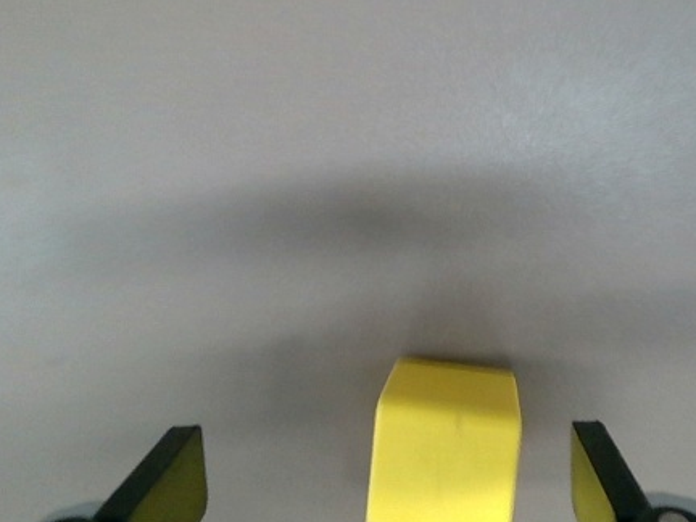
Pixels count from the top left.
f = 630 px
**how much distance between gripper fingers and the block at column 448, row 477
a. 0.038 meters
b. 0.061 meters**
b.

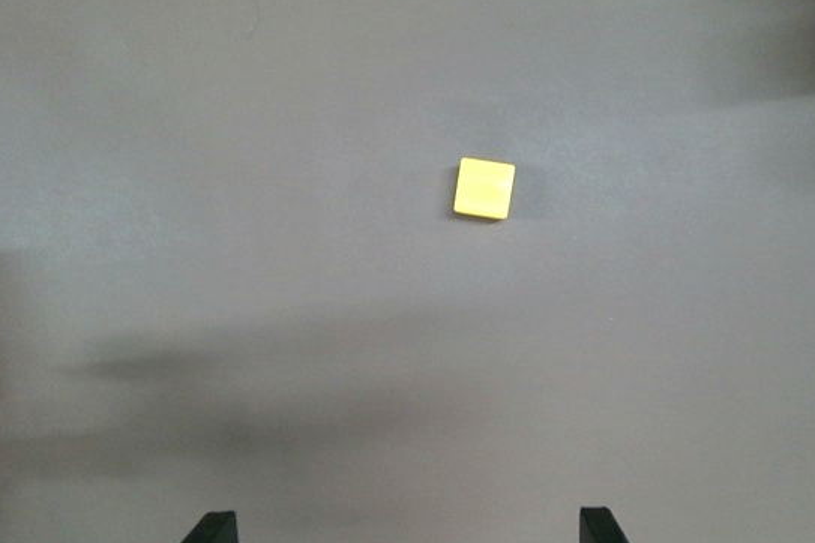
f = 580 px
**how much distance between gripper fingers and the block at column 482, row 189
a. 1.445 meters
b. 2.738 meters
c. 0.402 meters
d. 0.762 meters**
c.

